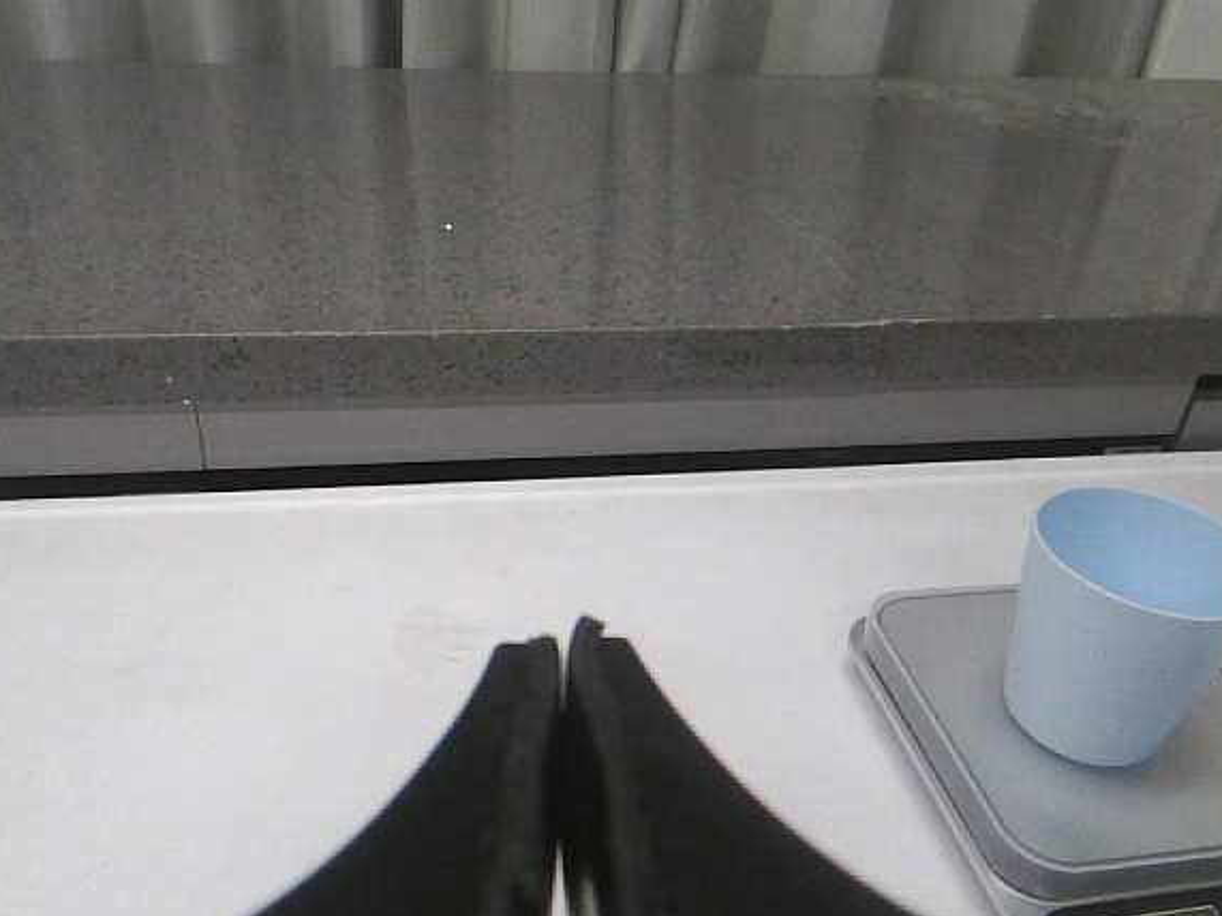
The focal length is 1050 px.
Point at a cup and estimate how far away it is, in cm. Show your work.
Position in the image: (1131, 578)
Endpoints: (1105, 764), (1149, 496)
Size in the image = sqrt((1149 - 1105)^2 + (764 - 496)^2) = 272 px
True size: about 9.8 cm
Distance = focal length * true size / size in the image = 1050 * 9.8 / 272 = 37.8 cm
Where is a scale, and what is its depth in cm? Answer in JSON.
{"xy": [1107, 867], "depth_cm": 35.6}
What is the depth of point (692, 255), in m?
0.646
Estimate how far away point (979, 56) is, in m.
1.165
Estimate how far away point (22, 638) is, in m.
0.476
